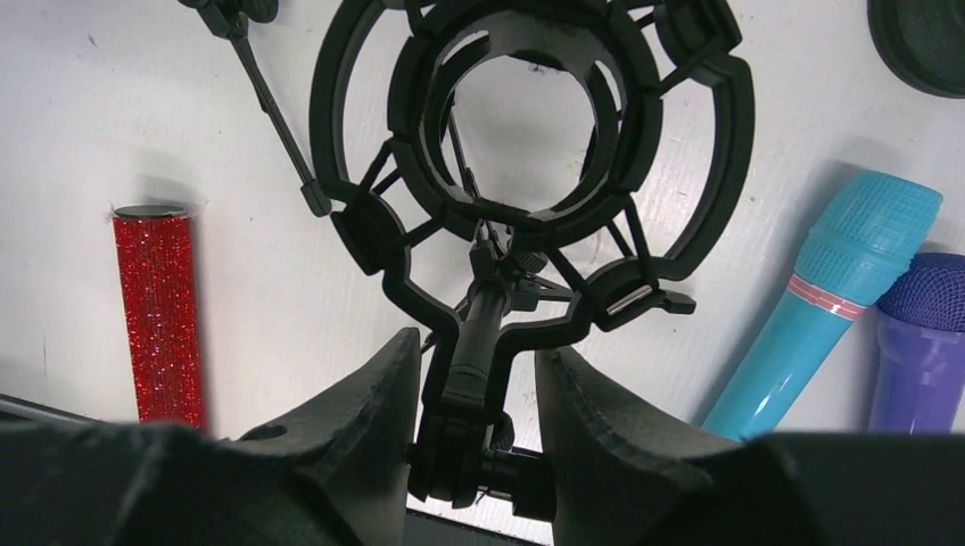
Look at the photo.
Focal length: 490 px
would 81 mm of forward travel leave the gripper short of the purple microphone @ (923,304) No.
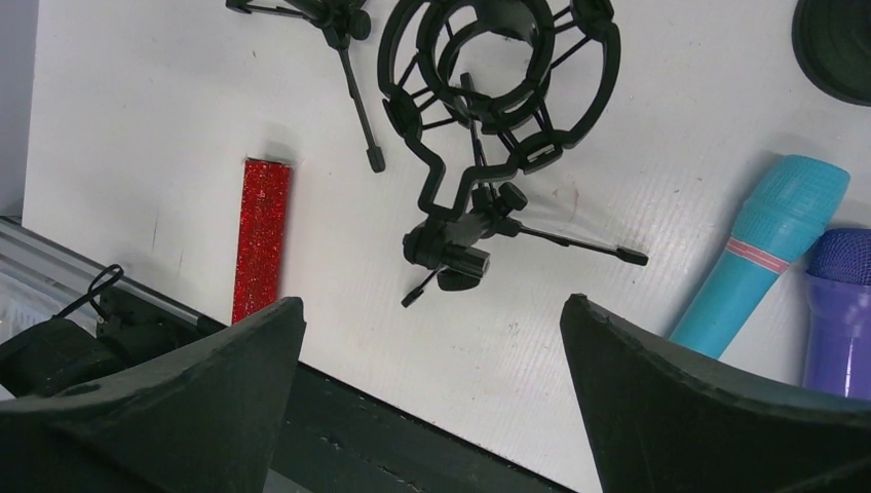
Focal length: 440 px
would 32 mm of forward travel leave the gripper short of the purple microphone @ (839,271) Yes.
